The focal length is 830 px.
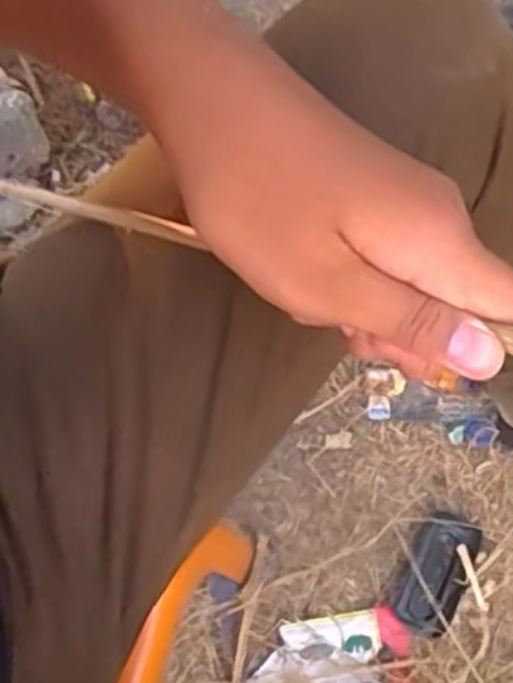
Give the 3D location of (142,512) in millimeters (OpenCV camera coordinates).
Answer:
(-56, 86, 415)

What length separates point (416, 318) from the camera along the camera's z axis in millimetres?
270

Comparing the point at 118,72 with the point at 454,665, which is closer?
the point at 118,72

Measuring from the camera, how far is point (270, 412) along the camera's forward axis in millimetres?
424

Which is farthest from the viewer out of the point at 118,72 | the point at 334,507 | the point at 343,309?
the point at 334,507

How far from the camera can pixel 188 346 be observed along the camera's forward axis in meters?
0.400

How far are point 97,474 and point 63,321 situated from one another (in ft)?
0.248

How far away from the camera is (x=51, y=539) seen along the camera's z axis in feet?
1.302

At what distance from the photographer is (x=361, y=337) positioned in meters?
0.317

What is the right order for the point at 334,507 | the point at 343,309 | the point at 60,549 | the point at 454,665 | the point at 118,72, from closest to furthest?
the point at 343,309
the point at 118,72
the point at 60,549
the point at 454,665
the point at 334,507

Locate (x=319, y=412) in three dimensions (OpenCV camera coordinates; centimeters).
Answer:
(6.0, 6.9, 78.7)

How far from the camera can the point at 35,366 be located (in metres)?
0.421

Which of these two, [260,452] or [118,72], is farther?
[260,452]

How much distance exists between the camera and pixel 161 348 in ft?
1.315

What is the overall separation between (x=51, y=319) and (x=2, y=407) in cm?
4.9

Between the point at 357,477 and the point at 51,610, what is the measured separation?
40.9cm

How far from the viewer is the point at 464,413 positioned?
78.1 cm

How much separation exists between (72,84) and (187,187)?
2.627 ft

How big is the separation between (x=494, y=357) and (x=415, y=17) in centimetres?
19.0

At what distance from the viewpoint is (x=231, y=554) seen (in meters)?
0.676

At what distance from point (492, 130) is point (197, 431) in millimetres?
203

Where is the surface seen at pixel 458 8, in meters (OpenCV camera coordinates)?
(0.093, -0.148, 0.397)

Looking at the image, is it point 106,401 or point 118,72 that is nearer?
point 118,72
